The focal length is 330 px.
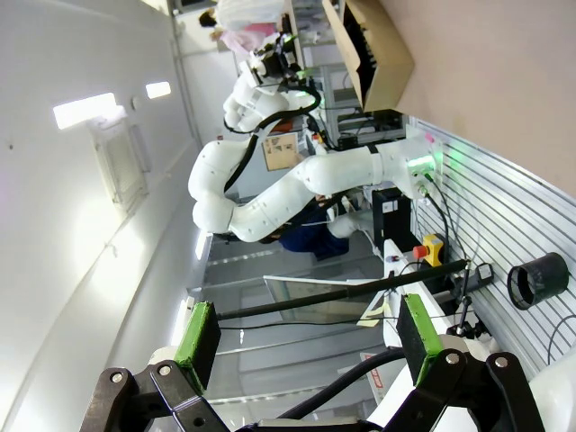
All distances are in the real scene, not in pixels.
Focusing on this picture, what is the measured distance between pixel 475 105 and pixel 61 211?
2397 millimetres

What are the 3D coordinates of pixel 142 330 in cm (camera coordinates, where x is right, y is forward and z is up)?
(-136.5, 278.0, -102.1)

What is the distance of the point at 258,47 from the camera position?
4.12m

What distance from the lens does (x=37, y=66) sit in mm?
1652

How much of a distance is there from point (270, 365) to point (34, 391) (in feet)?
7.61

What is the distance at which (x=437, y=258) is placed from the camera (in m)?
0.92

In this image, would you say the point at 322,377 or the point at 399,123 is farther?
the point at 322,377

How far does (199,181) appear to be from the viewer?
2.857ft

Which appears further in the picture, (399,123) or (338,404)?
(338,404)

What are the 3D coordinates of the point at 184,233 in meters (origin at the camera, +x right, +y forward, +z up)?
(-1.452, 4.501, -0.160)

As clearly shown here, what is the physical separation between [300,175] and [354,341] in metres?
2.81

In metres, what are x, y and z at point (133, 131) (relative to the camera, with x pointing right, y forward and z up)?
(-1.693, 3.256, 0.993)

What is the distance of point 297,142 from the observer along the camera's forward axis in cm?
327.6

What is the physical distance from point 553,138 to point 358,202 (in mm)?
2646

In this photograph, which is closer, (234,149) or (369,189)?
(234,149)

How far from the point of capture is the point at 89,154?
237.7 centimetres

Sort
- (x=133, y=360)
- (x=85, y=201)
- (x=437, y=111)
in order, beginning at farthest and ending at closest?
(x=133, y=360) → (x=85, y=201) → (x=437, y=111)

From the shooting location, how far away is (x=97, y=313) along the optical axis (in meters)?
2.12

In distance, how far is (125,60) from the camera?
3.20 meters

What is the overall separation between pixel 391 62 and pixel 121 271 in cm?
273.1

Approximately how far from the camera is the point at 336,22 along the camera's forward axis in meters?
0.77

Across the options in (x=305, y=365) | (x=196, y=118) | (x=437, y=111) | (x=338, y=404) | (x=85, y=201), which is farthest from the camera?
(x=196, y=118)

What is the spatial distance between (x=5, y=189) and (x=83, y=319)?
1052 millimetres
